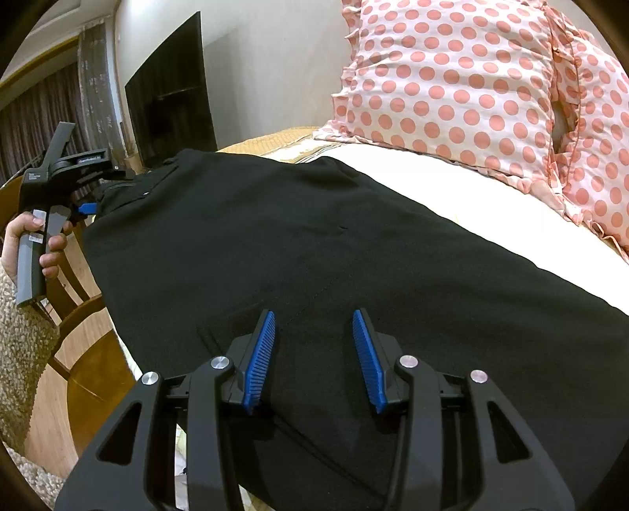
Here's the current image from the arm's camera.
Subtracting the depth of the point at <280, 306> from that of the point at <140, 209> gives 8.4 cm.
The distance from the camera to the point at <473, 193> is 25.1 cm.
With the point at <346, 189> set to zero depth, the point at <198, 106> sits at 42.2 cm.
The point at <273, 288> has a depth from the camera of 14.7 cm.
Along the camera's viewing axis, the point at <289, 198> is 21.0 cm out.
